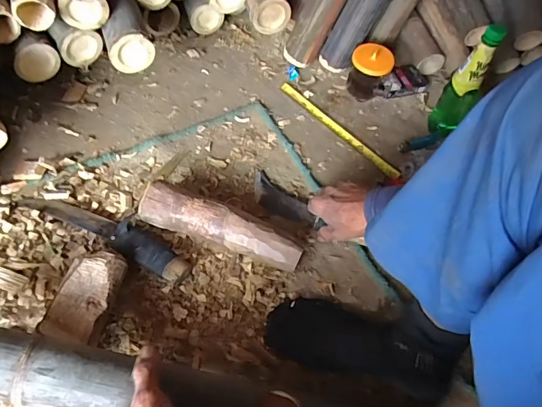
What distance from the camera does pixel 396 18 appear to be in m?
0.861

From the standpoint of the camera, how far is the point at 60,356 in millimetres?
468

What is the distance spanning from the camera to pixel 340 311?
24.68 inches

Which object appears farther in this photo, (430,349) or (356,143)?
(356,143)

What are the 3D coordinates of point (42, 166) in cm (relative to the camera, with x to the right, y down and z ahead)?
(-37.2, -6.1, 70.7)

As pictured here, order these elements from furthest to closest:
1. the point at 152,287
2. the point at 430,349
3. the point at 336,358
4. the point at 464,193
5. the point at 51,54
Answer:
the point at 51,54
the point at 152,287
the point at 336,358
the point at 430,349
the point at 464,193

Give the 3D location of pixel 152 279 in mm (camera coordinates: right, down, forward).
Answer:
(-173, 112, 635)

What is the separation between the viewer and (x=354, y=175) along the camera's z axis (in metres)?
0.777

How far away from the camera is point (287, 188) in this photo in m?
0.746

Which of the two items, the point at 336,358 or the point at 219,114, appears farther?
the point at 219,114

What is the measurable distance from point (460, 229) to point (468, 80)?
0.466m

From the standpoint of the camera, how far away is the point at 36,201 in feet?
2.216

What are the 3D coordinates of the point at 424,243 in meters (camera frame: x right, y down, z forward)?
(0.150, 0.039, 0.425)

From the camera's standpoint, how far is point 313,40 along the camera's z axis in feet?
2.759

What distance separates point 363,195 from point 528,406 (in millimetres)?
331

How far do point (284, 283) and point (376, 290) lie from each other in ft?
0.463

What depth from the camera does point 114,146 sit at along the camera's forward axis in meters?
0.760

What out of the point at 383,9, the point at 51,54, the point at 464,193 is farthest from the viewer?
the point at 383,9

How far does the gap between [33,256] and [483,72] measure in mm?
756

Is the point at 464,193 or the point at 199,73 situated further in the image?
the point at 199,73

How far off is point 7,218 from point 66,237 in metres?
0.094

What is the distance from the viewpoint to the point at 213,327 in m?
0.611

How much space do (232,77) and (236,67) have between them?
0.029m
